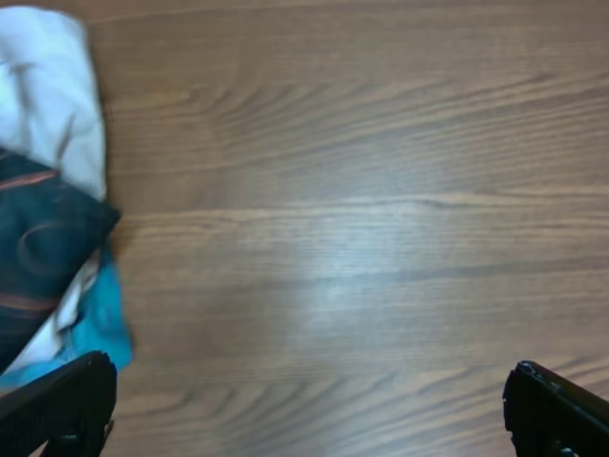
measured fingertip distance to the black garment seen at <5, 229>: 25 cm
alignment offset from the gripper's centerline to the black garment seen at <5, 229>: left: 19 cm / down: 4 cm
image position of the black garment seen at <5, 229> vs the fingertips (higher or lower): higher
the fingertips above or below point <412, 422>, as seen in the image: above
